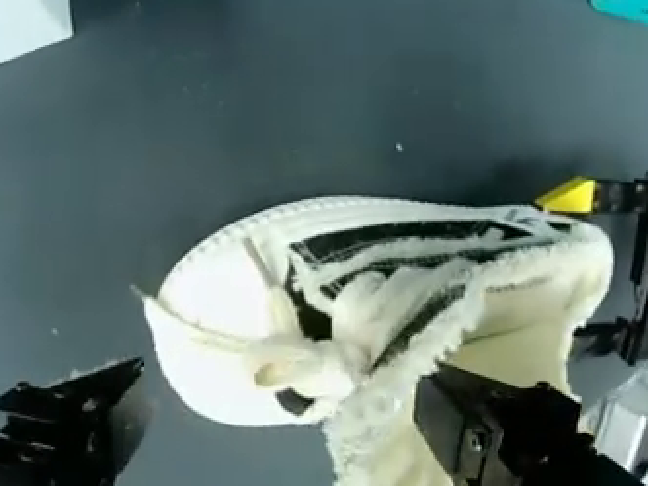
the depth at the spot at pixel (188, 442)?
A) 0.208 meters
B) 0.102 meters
A
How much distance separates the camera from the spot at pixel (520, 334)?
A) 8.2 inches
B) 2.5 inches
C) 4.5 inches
A
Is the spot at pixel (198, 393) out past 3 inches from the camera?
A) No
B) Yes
B
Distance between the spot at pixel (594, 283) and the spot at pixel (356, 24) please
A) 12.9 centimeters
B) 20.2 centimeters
B
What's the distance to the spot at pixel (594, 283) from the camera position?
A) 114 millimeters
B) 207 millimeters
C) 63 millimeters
B
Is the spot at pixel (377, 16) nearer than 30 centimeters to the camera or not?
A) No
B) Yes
B
